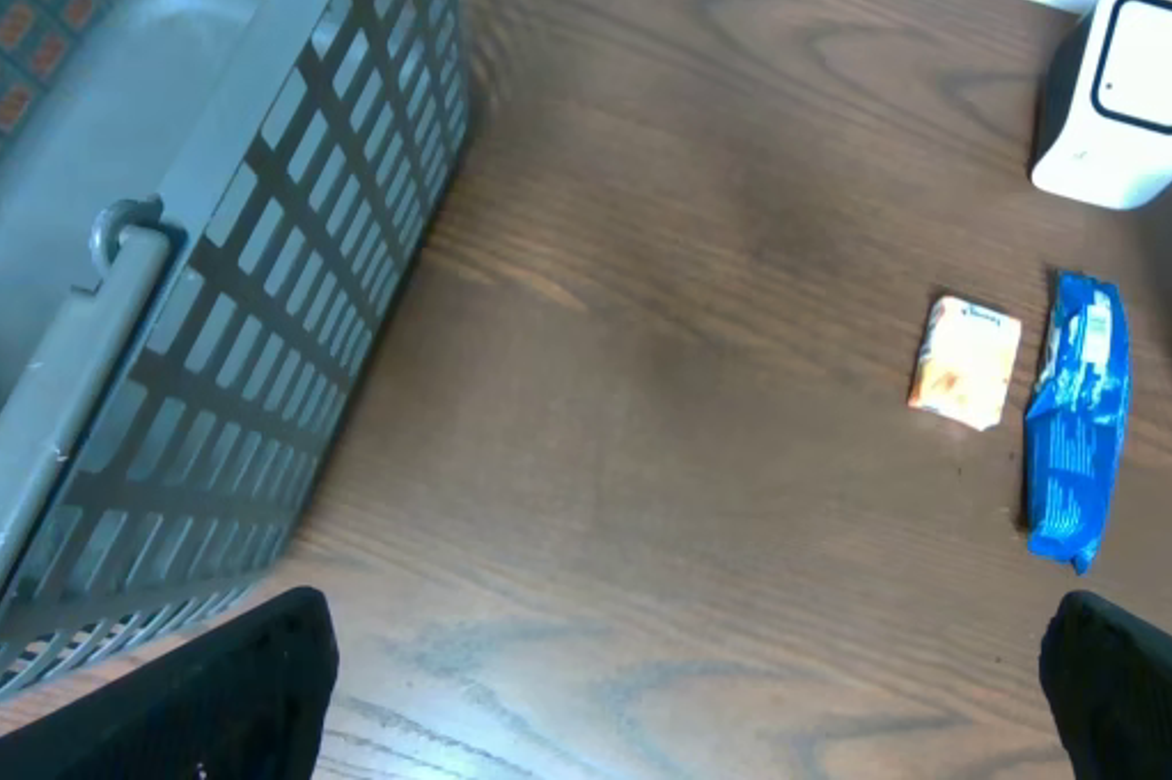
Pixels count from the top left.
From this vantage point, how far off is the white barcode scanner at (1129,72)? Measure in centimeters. 48 centimeters
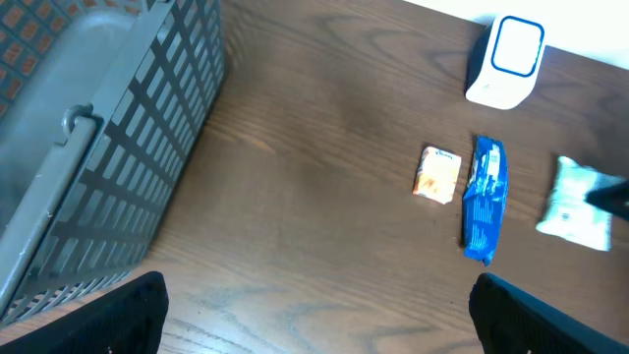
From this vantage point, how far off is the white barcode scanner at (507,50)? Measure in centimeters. 48 centimeters
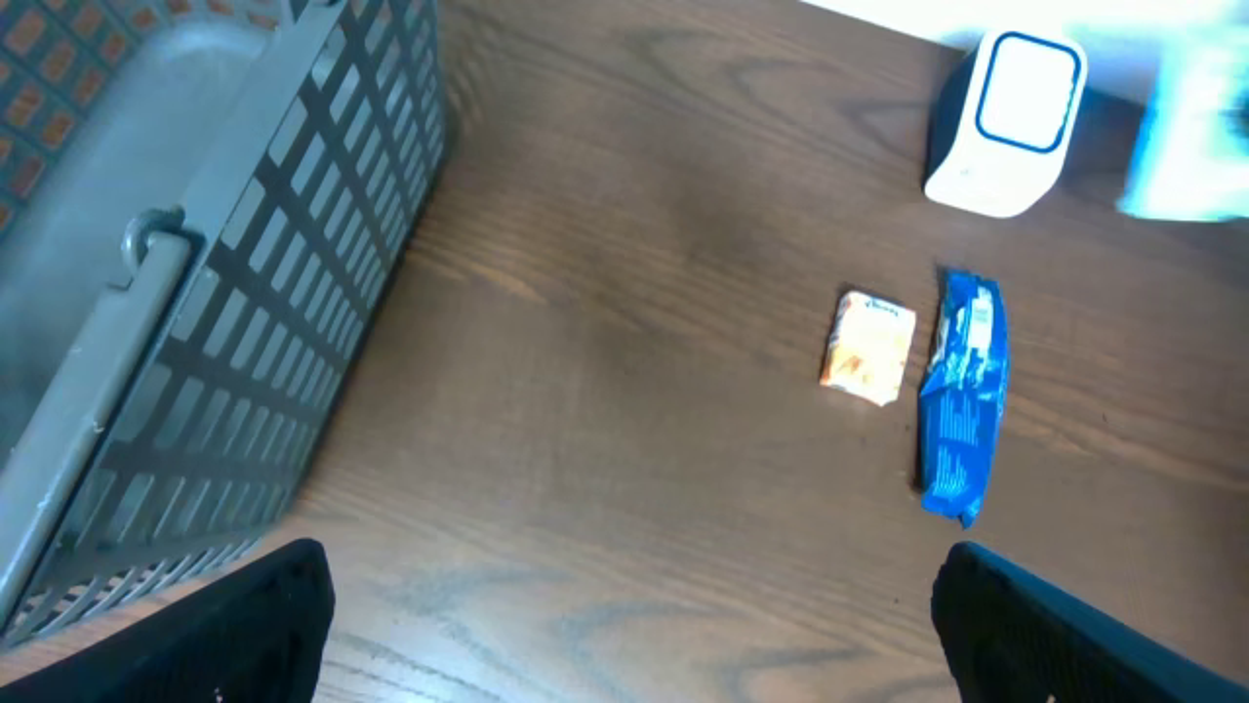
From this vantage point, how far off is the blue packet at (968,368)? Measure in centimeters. 47 centimeters
